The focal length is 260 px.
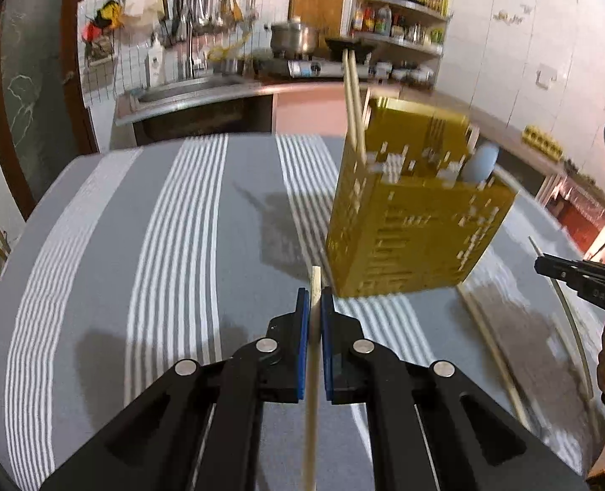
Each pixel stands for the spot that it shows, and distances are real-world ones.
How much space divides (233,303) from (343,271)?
101mm

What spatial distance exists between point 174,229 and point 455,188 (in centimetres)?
28.3

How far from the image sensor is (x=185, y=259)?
24.7 cm

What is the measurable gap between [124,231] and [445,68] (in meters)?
2.186

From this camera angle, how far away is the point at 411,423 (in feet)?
0.152

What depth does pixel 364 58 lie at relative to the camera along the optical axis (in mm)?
1217

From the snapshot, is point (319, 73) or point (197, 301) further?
point (319, 73)

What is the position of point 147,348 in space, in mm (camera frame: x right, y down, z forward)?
(-130, 87, 177)

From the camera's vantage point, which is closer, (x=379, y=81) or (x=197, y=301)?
(x=197, y=301)

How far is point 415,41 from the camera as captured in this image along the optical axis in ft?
4.179

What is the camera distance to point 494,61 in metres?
1.070

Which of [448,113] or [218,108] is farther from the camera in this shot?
[218,108]

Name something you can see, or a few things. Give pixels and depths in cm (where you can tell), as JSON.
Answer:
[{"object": "pale wooden chopstick", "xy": [312, 385]}, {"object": "spoon", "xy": [480, 167], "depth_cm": 20.3}, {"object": "perforated yellow utensil caddy", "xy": [415, 225], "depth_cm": 18.0}]

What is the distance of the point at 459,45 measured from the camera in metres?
1.212

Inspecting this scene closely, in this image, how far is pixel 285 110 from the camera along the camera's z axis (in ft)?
3.306

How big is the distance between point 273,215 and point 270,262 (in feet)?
0.241

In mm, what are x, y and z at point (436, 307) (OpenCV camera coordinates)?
(134, 65, 233)

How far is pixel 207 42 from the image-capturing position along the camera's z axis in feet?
3.156
